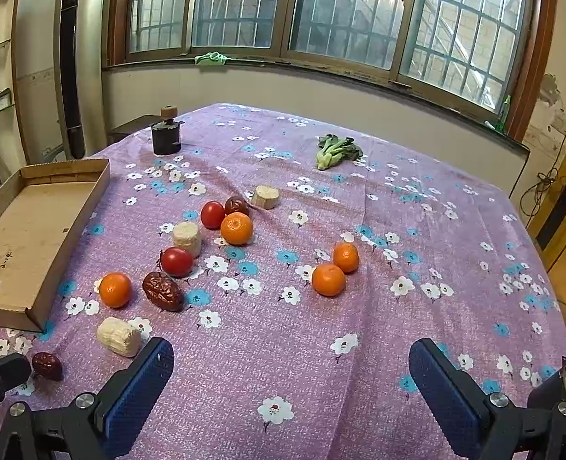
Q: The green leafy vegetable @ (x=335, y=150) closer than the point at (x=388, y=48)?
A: Yes.
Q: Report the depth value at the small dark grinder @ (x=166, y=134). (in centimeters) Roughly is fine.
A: 49
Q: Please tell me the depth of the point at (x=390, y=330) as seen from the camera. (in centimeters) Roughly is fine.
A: 25
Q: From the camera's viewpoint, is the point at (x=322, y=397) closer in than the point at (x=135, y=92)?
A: Yes.
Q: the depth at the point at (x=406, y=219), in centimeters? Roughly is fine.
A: 41
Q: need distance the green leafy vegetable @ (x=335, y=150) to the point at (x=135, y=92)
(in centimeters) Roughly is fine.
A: 181
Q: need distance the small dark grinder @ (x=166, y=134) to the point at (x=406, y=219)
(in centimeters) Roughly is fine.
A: 45
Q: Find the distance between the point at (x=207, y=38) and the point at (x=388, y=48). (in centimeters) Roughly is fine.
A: 113
